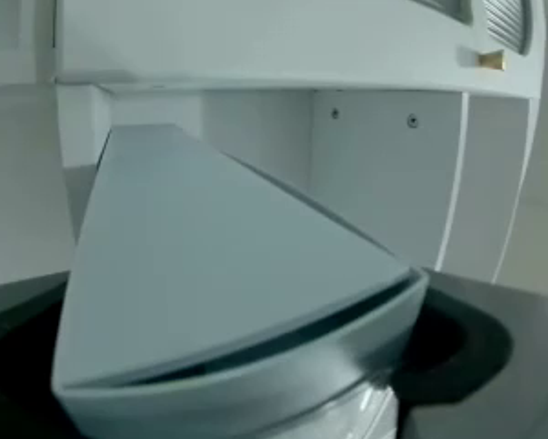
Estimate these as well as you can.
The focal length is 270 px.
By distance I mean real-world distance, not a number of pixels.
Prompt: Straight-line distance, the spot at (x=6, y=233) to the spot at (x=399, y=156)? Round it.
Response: About 52 centimeters.

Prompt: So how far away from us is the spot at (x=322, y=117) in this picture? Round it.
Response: About 43 centimeters.

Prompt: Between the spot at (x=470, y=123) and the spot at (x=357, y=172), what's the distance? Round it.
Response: About 33 centimeters.

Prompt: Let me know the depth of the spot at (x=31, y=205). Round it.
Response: About 29 centimeters.

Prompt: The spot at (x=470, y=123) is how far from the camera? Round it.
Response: About 50 centimeters.

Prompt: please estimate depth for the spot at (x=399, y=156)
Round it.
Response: About 32 centimeters.

